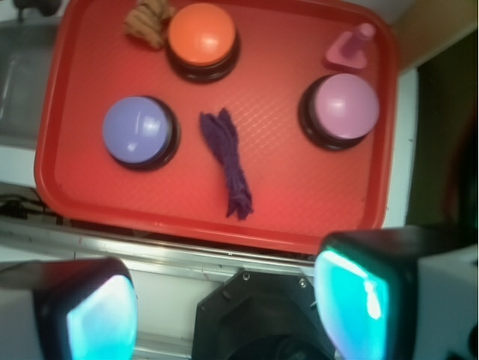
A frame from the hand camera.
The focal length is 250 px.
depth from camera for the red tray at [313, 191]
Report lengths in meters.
roughly 0.276 meters
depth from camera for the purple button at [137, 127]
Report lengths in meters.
roughly 0.242 meters
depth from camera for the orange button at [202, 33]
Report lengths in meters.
roughly 0.234 meters
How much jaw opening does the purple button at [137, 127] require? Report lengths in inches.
roughly 2.7 inches
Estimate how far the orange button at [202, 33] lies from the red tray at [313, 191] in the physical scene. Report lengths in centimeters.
roughly 20.1 centimeters
